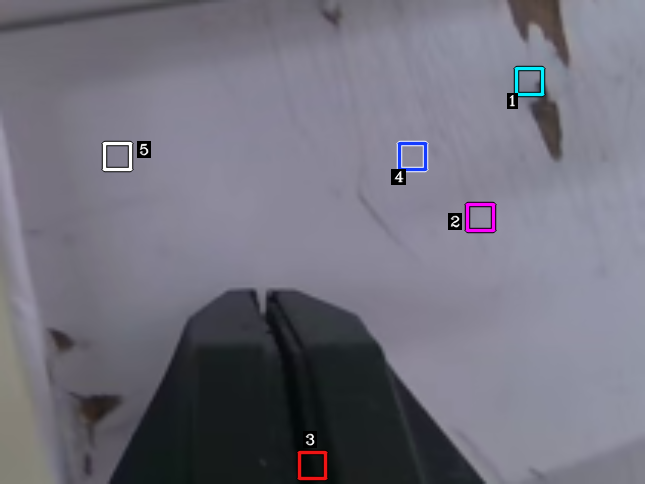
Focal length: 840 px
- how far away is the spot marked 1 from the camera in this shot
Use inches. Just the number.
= 4.8
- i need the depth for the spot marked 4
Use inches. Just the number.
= 4.5
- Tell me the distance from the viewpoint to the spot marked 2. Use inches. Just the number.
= 4.7
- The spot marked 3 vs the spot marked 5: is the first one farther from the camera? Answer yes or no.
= No.
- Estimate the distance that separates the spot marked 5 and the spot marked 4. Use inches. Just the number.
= 1.6
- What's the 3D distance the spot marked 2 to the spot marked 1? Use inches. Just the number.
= 0.8
